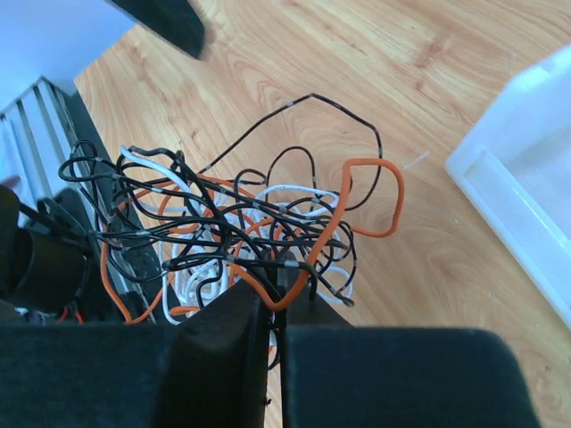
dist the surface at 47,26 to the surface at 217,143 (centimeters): 30.8
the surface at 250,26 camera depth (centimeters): 39.7
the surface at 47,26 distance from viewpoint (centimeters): 47.5
